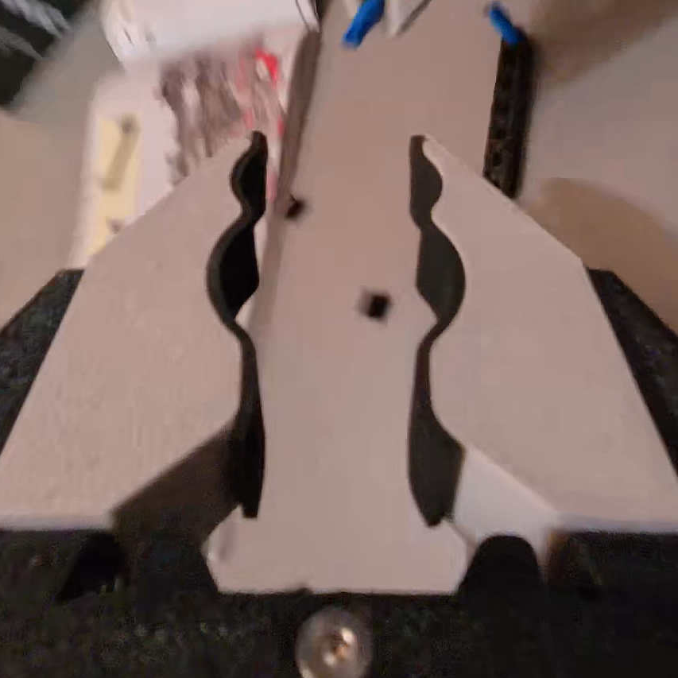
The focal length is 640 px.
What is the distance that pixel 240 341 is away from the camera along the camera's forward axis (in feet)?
0.277

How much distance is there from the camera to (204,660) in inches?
2.19

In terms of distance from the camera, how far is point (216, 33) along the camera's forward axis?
266 millimetres

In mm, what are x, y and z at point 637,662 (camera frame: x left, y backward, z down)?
(-23, -56, 24)

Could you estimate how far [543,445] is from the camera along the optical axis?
74 millimetres

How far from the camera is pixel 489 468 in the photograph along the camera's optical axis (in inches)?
2.83

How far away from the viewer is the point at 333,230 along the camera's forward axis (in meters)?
0.221

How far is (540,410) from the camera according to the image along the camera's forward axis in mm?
77

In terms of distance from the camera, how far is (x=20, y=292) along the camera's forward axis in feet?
1.116

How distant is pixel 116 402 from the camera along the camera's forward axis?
78 mm
